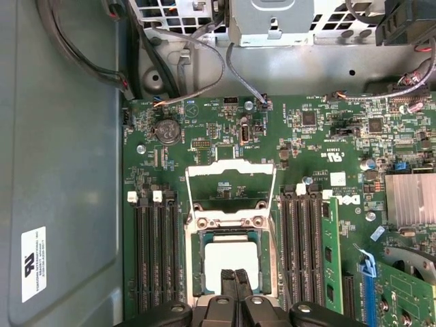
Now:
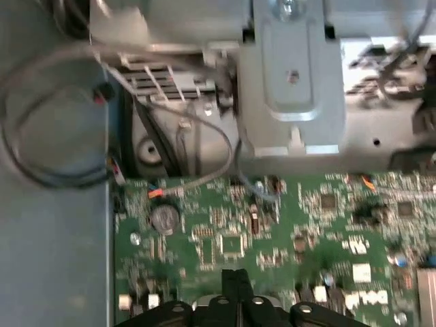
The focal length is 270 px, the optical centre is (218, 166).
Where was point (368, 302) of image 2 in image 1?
[343, 203]
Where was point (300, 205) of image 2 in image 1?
[284, 120]
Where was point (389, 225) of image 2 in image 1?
[361, 138]
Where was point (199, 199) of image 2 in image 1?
[197, 116]
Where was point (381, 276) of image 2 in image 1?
[354, 181]
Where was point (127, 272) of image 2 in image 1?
[133, 178]
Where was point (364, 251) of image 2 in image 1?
[339, 160]
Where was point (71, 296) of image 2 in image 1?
[89, 171]
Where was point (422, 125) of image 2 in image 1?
[382, 33]
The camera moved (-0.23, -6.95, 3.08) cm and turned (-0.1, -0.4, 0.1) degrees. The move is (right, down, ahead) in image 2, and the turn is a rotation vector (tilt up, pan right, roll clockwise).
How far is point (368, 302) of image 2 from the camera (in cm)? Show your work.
Same point in image 1: (343, 203)
Lens distortion: small
With the camera's turn undone = (343, 203) rotated by (0.1, 0.4, -0.1) degrees = (345, 202)
Parallax in y = 202 - 302 = -100 px
Pixels from centre = 202 - 166 = 36 px
Depth = (focal length * move down - pixels from centre * move ahead) / parallax = (270 * (-6.95) - 36 * 3.08) / (-100) = (-1876.5 - 110.88) / (-100) = -1987.38 / (-100) = 19.9 cm
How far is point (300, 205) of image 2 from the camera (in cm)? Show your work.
Same point in image 1: (284, 120)
Lens distortion: small
With the camera's turn undone = (284, 120) rotated by (0.1, 0.4, -0.1) degrees = (286, 119)
Parallax in y = 119 - 205 = -86 px
Pixels from centre = 119 - 166 = -47 px
Depth = (focal length * move down - pixels from centre * move ahead) / parallax = (270 * (-6.95) - (-47) * 3.08) / (-86) = (-1876.5 - (-144.76)) / (-86) = -1731.74 / (-86) = 20.1 cm
